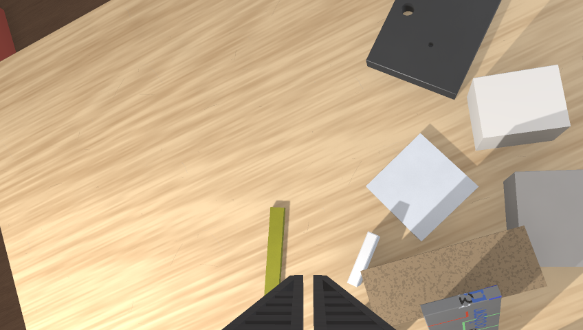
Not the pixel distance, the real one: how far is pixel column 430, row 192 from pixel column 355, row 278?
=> 0.108 m.
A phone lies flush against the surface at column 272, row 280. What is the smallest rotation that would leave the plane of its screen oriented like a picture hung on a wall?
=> 90 degrees.
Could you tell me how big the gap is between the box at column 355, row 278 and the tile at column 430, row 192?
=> 0.025 m.
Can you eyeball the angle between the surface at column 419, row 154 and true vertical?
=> 90 degrees.
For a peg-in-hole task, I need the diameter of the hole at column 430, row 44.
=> 0.005 m.
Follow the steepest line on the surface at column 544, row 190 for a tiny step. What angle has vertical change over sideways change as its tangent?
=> 0 degrees.
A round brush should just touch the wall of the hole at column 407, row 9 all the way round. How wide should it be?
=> 0.013 m.
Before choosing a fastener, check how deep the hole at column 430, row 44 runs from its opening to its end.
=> 0.007 m.
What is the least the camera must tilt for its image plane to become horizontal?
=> 17 degrees.
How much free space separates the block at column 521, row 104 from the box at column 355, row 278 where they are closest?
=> 0.123 m.
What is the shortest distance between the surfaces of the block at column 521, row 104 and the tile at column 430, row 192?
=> 0.025 m.
